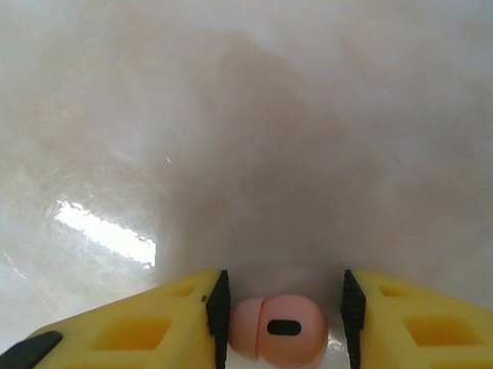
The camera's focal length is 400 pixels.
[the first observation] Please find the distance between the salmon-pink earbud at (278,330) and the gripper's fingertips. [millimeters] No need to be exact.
10 mm
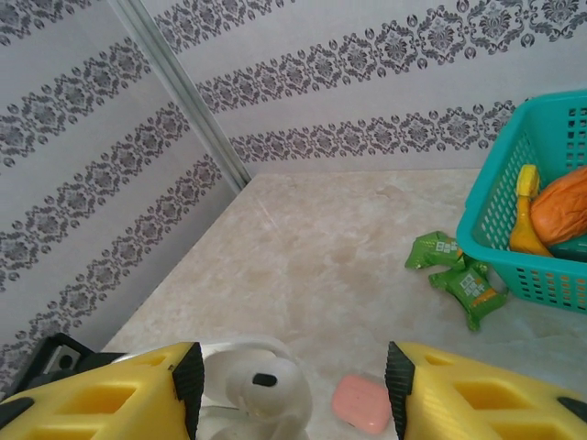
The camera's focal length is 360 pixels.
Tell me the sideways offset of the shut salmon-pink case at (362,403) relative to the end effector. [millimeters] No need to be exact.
66 mm to the right
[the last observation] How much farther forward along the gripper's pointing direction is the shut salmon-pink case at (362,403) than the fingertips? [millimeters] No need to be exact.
164 mm
